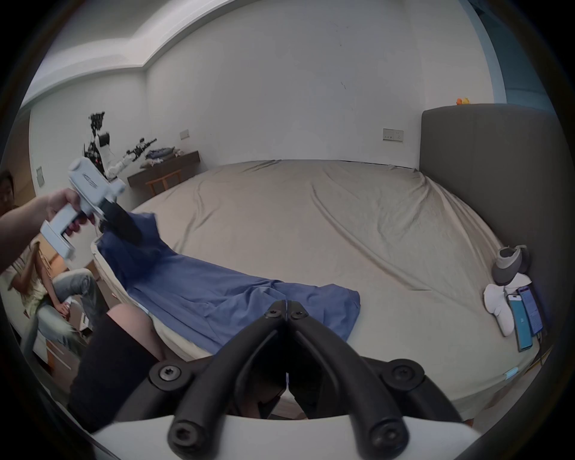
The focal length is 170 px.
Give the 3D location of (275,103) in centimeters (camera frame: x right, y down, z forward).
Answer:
(-9.8, -107.7, 117.9)

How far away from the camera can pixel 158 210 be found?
776mm

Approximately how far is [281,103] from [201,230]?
1.26m

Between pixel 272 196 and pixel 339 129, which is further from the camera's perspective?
pixel 339 129

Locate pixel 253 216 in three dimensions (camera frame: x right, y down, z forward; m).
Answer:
(-0.115, -0.048, 0.572)

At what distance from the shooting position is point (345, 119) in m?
1.10

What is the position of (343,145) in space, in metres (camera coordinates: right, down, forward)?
(0.458, -0.687, 1.223)

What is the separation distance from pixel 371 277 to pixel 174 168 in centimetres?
188.1

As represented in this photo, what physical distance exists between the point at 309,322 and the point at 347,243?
0.35 m

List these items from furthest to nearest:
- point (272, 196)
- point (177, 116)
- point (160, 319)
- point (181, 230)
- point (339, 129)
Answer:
point (177, 116) → point (339, 129) → point (272, 196) → point (181, 230) → point (160, 319)

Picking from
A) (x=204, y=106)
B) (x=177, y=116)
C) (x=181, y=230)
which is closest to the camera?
(x=181, y=230)

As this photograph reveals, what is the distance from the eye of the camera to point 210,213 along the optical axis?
0.63 metres

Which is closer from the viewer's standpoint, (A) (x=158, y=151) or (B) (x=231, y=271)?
(B) (x=231, y=271)

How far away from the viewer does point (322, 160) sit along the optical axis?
51.67 inches

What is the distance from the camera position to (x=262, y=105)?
47.95 inches

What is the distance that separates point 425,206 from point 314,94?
3.816 ft

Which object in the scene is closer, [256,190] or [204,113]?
[256,190]

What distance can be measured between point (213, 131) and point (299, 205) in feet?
4.99

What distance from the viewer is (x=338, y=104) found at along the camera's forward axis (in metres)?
1.05

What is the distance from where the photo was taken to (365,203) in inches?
22.63

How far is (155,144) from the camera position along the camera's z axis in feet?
5.85

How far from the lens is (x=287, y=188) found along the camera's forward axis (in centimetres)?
78.3

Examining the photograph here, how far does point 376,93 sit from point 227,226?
4.567 ft
